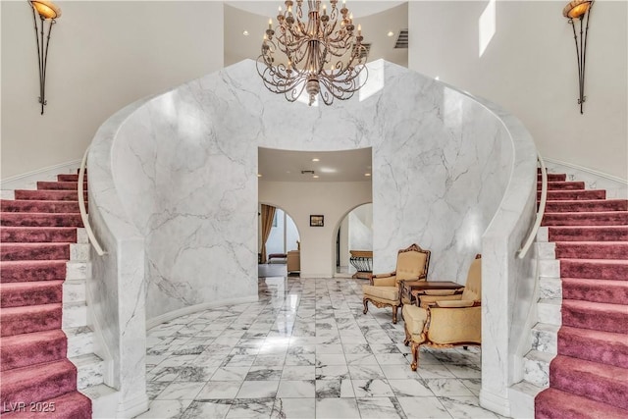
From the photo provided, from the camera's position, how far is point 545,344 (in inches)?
103

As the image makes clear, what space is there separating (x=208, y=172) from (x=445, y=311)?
488cm

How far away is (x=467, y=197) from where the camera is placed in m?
5.18

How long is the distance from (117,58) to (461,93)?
6.67 metres

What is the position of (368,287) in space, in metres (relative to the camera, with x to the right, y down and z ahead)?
(0.99, 1.41, 5.80)

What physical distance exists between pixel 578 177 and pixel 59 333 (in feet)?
22.2

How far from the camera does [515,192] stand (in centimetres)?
299

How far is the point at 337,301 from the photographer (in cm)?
698

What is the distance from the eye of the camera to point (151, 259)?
5.09 meters

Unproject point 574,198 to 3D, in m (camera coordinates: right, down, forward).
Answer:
(3.56, -0.15, 4.35)

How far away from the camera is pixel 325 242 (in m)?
10.6

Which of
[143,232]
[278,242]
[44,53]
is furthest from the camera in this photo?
[278,242]

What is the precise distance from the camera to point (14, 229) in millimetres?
3244

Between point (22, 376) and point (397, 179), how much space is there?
6.13 meters

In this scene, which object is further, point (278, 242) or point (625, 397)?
point (278, 242)

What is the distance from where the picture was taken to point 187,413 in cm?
260

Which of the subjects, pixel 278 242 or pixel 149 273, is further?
pixel 278 242

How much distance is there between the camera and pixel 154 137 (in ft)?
16.6

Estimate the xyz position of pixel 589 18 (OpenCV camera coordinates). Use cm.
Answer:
(409, -284, 472)

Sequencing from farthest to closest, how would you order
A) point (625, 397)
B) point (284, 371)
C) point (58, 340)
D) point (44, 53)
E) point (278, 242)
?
1. point (278, 242)
2. point (44, 53)
3. point (284, 371)
4. point (58, 340)
5. point (625, 397)

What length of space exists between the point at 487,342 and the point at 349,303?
4.28 metres

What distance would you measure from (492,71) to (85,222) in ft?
24.0

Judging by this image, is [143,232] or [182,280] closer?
[143,232]
